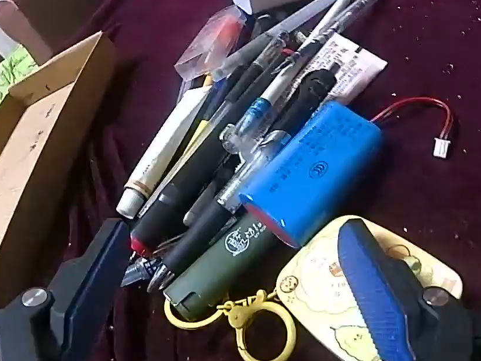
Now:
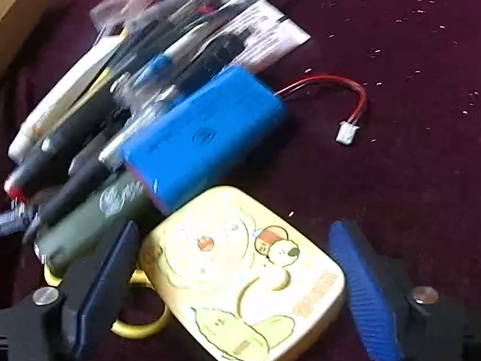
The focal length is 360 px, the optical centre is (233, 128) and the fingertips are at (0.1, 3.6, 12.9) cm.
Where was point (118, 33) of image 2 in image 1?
[201, 83]
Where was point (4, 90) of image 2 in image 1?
[93, 150]
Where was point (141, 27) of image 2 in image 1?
[227, 75]
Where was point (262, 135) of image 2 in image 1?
[368, 162]
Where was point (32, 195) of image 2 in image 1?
[156, 247]
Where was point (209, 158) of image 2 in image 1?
[326, 190]
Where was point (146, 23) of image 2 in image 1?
[231, 70]
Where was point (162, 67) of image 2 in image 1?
[263, 111]
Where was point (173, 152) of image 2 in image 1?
[292, 189]
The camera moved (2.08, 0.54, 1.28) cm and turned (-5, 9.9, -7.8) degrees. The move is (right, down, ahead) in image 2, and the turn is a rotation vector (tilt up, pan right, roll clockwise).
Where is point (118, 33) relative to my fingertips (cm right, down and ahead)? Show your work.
In image 1: (201, 83)
Lens distortion: too large to triangulate
Depth ≈ 23.5 cm
Right of the camera ≈ -8.0 cm
Down from the camera ≈ -6.6 cm
From the fingertips = (right, down, depth) − fingertips = (-8.0, -6.6, 23.5) − (0.1, 3.6, 12.9) = (-8.1, -10.2, 10.6) cm
Would closing now pinch that exact spot? no
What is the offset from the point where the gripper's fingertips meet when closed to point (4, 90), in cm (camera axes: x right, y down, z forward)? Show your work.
In image 1: (93, 150)
Lens distortion: too large to triangulate
Depth ≈ 24.5 cm
Right of the camera ≈ -18.3 cm
Down from the camera ≈ -3.1 cm
From the fingertips = (right, down, depth) − fingertips = (-18.3, -3.1, 24.5) − (0.1, 3.6, 12.9) = (-18.4, -6.7, 11.6) cm
Would closing now pinch that exact spot? no
